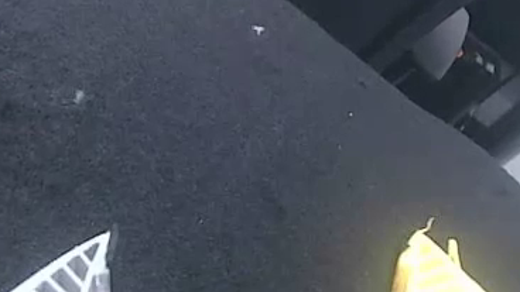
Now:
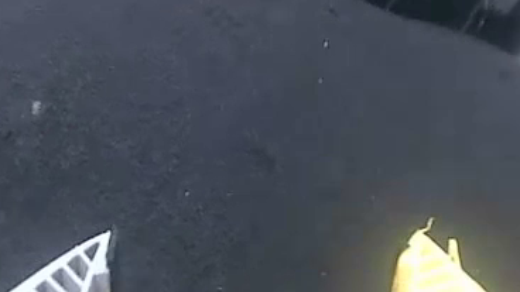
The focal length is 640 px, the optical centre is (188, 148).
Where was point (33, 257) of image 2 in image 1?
[47, 242]
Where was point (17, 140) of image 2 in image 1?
[54, 123]
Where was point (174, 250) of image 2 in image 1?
[179, 273]
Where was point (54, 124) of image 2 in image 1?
[91, 118]
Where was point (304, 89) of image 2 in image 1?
[324, 152]
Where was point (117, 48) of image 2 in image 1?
[163, 61]
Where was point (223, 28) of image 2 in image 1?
[262, 72]
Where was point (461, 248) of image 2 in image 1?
out of view
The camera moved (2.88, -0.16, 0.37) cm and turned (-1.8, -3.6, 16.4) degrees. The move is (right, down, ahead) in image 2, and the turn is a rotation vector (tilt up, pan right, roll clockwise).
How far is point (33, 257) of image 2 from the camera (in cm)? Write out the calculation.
Match in image 1: (47, 242)
Lens distortion: small
With the camera's turn undone = (47, 242) rotated by (1.8, 3.6, -16.4) degrees = (117, 251)
Parallax in x = 117 - 33 = 84 px
Pixels from centre = 117 - 188 = -71 px
Depth = (focal length * move right - pixels from centre * move ahead) / parallax = (640 * 2.88 - (-71) * 0.37) / 84 = (1843.2 - (-26.27)) / 84 = 1869.47 / 84 = 22.3 cm
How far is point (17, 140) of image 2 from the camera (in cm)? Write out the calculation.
Match in image 1: (54, 123)
Lens distortion: small
With the camera's turn undone = (54, 123) rotated by (1.8, 3.6, -16.4) degrees = (90, 136)
Parallax in x = 90 - 17 = 73 px
Pixels from centre = 90 - 188 = -98 px
Depth = (focal length * move right - pixels from centre * move ahead) / parallax = (640 * 2.88 - (-98) * 0.37) / 73 = (1843.2 - (-36.26)) / 73 = 1879.46 / 73 = 25.7 cm
